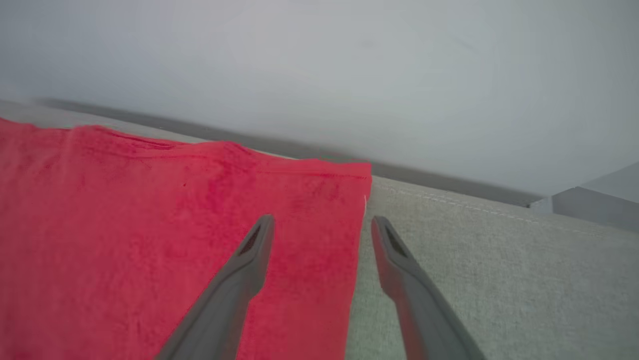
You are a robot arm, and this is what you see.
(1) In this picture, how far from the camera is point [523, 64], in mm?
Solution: around 177 millimetres
